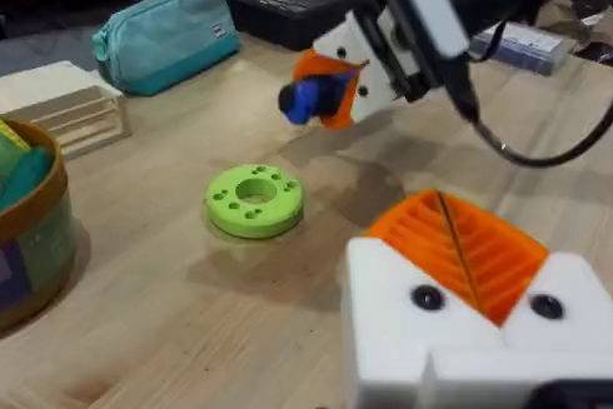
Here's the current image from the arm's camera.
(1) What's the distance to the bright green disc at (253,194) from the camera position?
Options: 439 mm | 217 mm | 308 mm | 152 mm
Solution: 439 mm
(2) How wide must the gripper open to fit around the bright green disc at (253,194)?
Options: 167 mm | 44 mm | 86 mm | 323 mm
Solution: 86 mm
